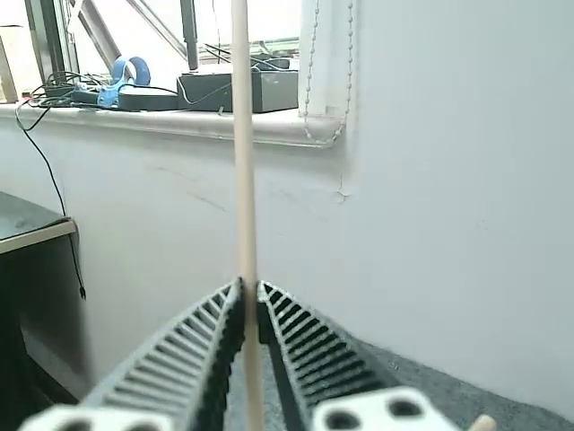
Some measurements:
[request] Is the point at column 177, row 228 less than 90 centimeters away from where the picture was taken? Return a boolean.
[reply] true
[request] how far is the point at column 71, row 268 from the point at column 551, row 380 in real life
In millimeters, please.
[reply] About 1012 millimeters apart.
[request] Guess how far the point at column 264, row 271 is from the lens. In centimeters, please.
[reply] Estimated at 59.7 centimeters.
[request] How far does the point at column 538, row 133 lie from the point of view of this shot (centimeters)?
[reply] Close to 35.0 centimeters.
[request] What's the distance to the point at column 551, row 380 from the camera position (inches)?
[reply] Looks like 15.5 inches.
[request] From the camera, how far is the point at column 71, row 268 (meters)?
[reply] 1.019 meters.
